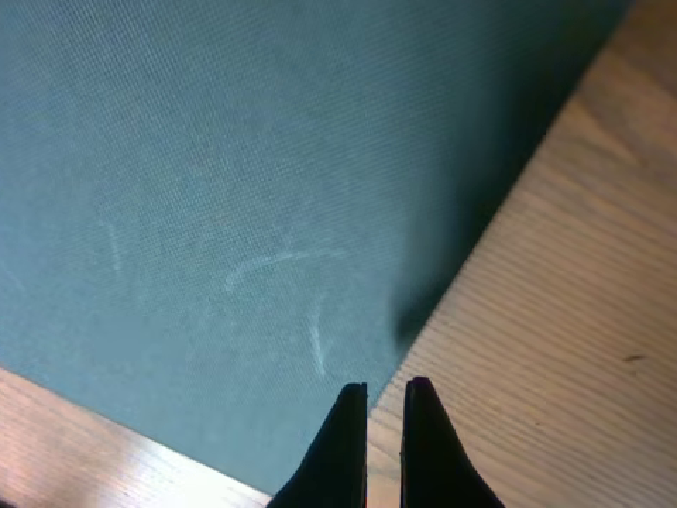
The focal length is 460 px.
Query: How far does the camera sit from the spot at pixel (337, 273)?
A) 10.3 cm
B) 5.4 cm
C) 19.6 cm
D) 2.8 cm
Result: C
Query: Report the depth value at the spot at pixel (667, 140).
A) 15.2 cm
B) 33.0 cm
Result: A
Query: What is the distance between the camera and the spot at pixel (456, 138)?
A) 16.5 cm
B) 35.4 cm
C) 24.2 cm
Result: A
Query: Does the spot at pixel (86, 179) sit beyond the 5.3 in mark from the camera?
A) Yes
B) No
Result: A
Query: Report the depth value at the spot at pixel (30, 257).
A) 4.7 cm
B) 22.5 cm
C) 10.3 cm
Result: B
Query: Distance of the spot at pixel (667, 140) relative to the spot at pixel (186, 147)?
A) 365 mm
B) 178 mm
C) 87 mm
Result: B
